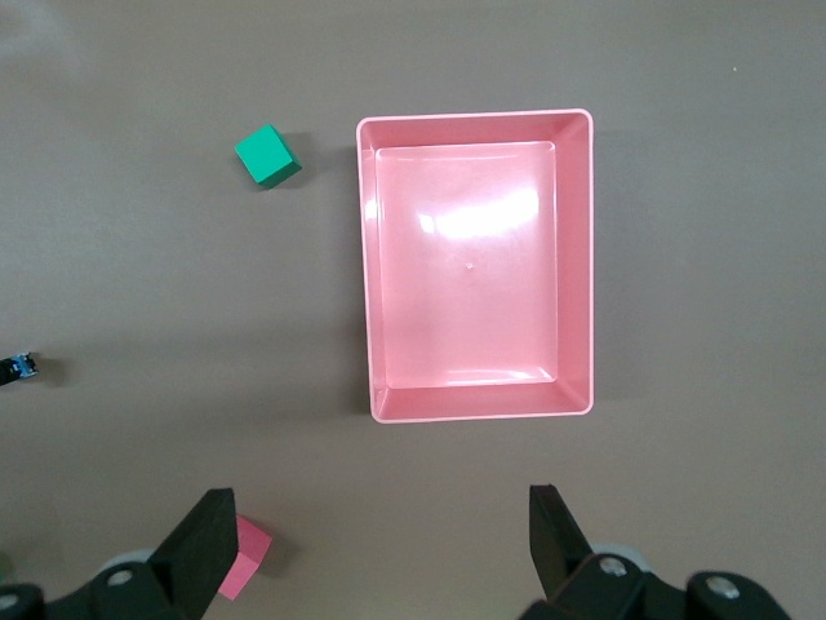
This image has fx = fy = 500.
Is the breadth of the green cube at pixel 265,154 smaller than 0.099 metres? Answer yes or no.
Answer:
yes
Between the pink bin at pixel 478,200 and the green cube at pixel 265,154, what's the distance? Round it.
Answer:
0.25 metres
